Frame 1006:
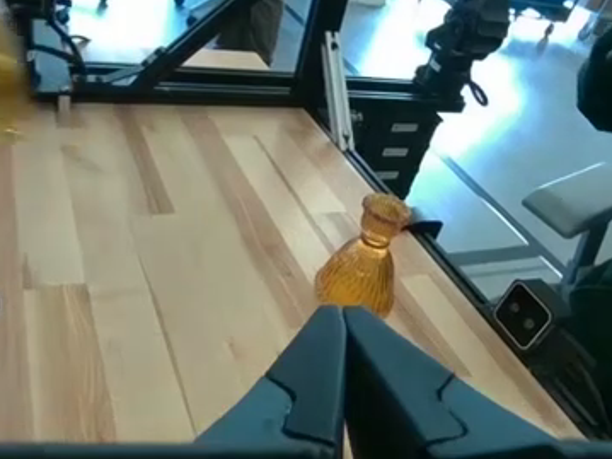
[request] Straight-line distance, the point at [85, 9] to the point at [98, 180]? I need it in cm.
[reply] 306.9 cm
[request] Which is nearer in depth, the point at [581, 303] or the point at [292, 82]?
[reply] the point at [581, 303]
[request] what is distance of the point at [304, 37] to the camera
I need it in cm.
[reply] 73.1 cm
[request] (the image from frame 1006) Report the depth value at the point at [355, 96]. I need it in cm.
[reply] 81.6 cm
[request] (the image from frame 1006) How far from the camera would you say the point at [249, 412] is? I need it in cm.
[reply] 6.5 cm
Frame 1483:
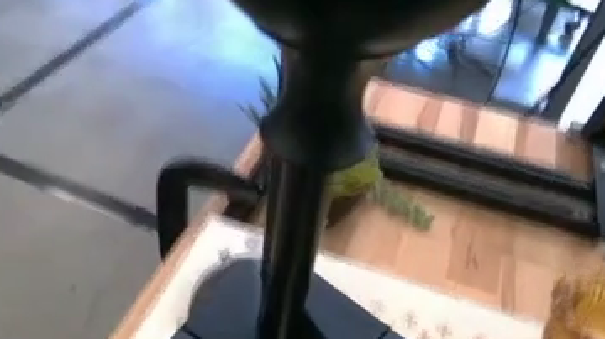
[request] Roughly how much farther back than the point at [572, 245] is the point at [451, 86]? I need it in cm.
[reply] 184.6 cm
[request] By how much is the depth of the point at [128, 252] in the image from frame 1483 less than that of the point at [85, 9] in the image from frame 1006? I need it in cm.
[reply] 162.3 cm
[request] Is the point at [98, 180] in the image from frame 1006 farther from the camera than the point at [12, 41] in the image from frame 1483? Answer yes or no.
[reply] no
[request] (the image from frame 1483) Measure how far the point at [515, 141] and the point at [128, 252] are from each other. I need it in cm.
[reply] 116.4 cm
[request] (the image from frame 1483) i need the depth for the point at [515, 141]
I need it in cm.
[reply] 67.1 cm
